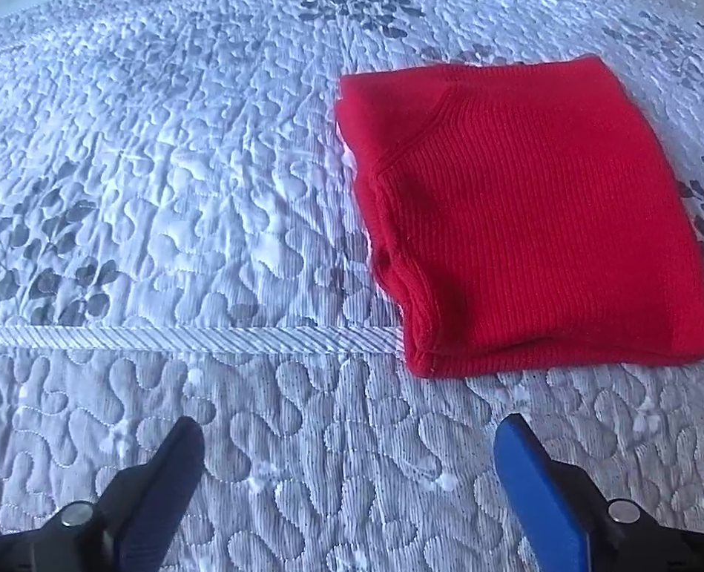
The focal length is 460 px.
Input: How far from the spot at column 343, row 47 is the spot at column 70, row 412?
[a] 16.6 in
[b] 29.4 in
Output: a
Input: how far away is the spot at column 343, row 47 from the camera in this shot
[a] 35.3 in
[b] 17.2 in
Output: b
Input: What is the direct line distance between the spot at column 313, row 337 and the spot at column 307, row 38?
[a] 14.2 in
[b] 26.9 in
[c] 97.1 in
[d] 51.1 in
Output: a
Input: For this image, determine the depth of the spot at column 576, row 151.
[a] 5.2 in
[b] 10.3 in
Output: b
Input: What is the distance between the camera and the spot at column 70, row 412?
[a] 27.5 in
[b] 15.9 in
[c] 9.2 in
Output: c
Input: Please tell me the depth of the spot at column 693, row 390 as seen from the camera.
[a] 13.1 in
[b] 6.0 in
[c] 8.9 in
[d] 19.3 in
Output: c
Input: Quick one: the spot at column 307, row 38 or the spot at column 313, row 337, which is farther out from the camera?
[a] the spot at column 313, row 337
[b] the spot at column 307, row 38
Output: b
